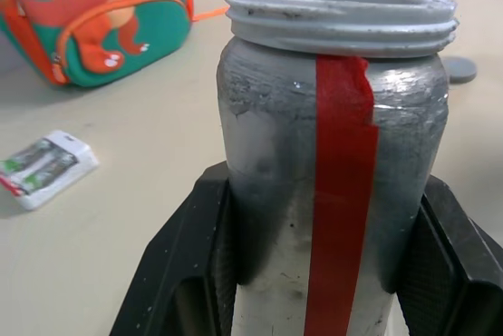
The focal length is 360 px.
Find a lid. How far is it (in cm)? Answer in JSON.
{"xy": [332, 17], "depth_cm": 5.6}
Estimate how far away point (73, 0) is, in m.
0.406
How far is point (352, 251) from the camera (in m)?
0.067
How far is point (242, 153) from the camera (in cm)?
6.7
